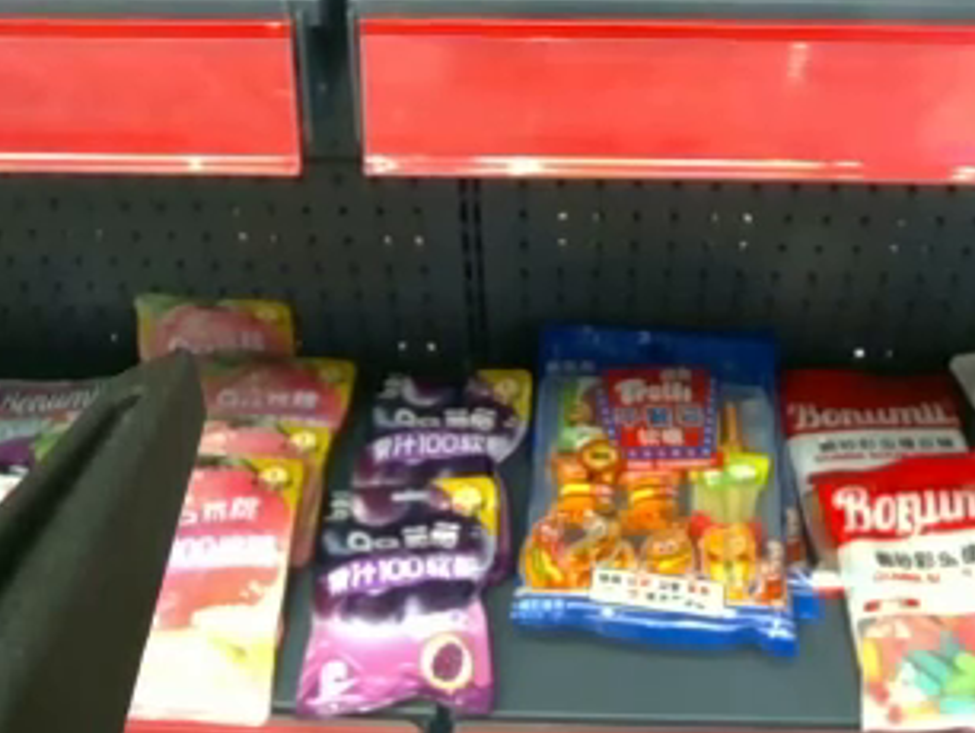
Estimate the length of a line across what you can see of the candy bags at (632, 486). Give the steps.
Actual span ≈ 15.9 cm
Endpoints: (532, 480), (789, 496)
Apparent span = √((789 - 532)² + (496 - 480)²) = 257 px
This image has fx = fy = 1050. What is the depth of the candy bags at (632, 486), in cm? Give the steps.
Distance from the camera = focal length · actual span / apparent span = 1050 · 15.9 / 257 = 65.0 cm
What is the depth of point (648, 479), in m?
0.644
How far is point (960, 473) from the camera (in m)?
0.634
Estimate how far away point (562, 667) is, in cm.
59.2
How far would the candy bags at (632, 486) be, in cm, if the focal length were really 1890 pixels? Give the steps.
Distance from the camera = focal length · actual span / apparent span = 1890 · 15.9 / 257 = 116.9 cm
